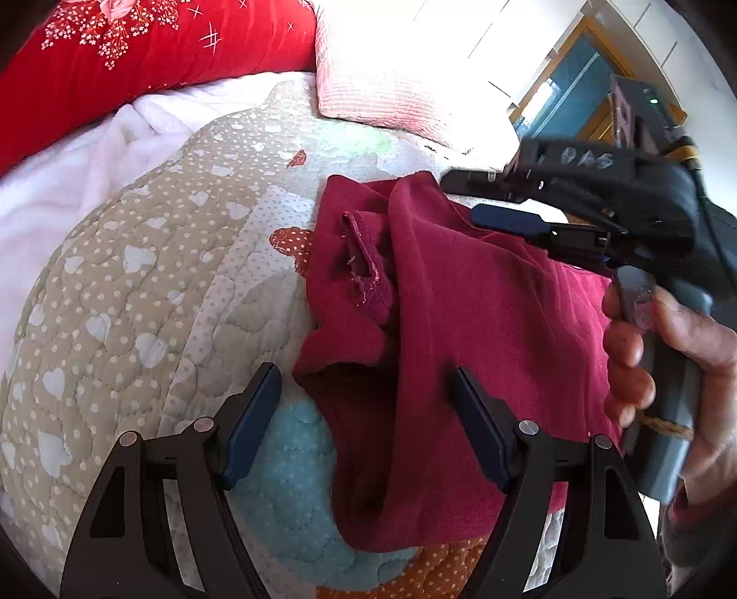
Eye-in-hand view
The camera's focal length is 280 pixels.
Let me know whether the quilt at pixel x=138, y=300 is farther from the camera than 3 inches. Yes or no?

yes

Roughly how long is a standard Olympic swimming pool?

An Olympic swimming pool is 50 metres long.

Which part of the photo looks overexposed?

The top, right of centre

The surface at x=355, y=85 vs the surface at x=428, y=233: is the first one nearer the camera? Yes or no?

no

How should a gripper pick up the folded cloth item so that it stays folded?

Grip all layers and lift slowly

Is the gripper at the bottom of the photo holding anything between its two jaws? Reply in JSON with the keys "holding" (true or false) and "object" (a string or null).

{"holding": false, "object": null}

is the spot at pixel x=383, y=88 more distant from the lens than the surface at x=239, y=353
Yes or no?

yes

